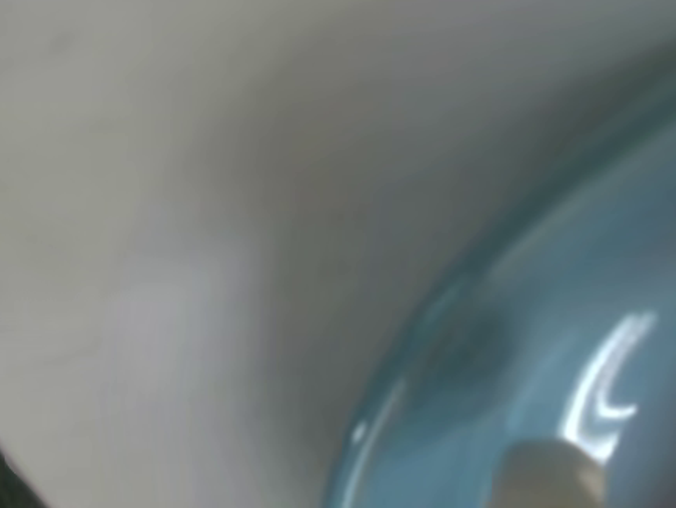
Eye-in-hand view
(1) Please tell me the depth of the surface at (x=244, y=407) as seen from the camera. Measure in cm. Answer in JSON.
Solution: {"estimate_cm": 15.4}
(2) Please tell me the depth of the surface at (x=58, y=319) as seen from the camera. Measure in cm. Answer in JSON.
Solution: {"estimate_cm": 14.4}
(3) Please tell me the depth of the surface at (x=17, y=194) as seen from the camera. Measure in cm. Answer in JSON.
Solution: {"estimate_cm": 13.5}
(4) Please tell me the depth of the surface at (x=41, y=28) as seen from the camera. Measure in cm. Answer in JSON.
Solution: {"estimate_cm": 12.5}
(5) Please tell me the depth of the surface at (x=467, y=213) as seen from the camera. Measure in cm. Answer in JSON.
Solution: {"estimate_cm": 14.3}
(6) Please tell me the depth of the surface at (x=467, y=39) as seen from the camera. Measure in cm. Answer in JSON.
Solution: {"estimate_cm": 13.1}
